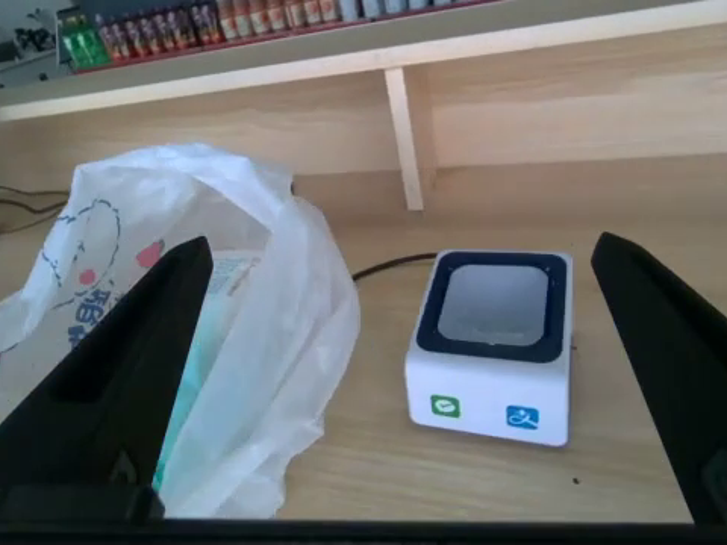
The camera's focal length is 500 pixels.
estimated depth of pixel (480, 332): 29.7 cm
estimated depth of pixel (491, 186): 57.5 cm
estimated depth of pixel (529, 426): 28.9 cm
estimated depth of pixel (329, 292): 35.0 cm
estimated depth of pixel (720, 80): 46.7 cm
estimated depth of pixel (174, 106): 68.6 cm
